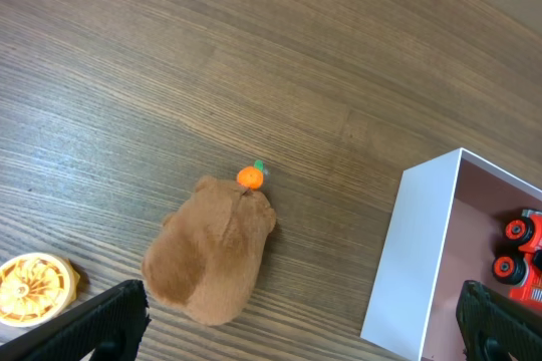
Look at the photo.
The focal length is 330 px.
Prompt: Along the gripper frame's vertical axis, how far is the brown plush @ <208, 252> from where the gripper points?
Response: 2.7 inches down

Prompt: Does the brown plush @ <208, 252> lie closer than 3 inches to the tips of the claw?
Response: No

